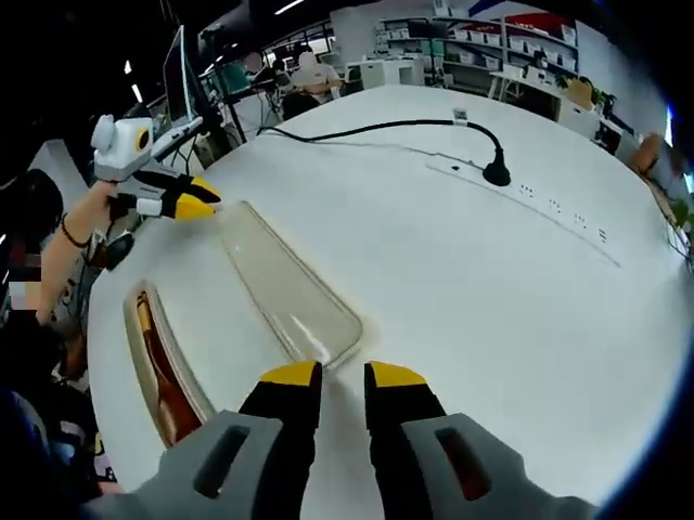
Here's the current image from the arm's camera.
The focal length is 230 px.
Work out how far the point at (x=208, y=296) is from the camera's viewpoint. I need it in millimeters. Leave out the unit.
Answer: 179
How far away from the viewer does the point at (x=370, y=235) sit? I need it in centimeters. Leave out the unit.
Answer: 19
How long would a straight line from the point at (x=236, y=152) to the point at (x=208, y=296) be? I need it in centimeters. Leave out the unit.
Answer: 38
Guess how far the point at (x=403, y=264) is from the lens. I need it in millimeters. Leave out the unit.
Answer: 163
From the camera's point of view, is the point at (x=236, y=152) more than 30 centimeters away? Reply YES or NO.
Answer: YES
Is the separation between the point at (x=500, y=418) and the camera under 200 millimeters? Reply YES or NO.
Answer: YES
